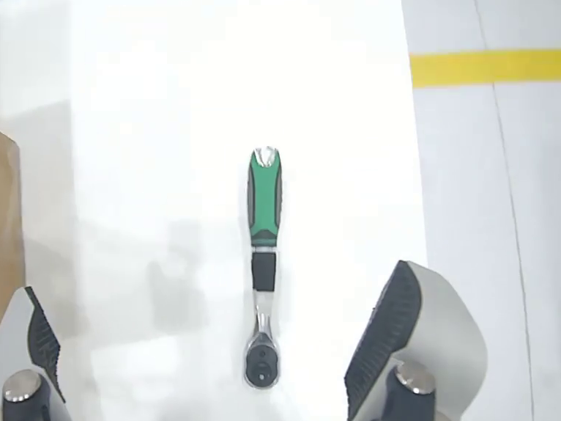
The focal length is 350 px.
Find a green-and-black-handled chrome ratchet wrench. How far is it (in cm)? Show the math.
Position in the image: (264, 174)
Opposite edges: (261, 388), (264, 147)
Span in pixels = sqrt((264 - 261)**2 + (388 - 147)**2) = 241 px
Physical span ~ 19.8 cm
Distance from the camera = focal length * physical span / span in pixels = 350 * 19.8 / 241 = 28.8 cm
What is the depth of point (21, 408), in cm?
7.6
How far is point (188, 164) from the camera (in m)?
0.325
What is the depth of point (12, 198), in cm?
32.5
